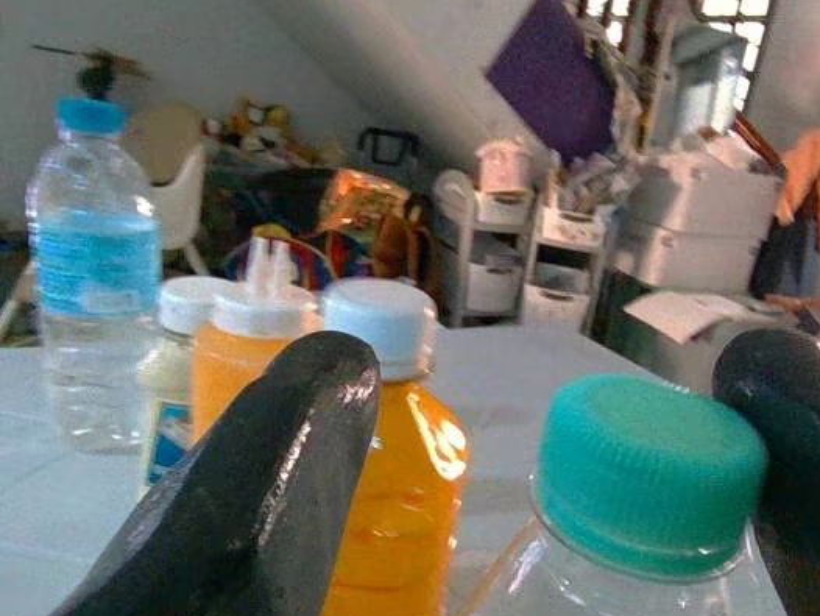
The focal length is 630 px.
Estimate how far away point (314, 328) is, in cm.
26.7
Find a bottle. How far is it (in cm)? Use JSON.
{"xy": [91, 223], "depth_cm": 38.2}
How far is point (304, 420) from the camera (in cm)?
7.1
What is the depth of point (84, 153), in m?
0.383
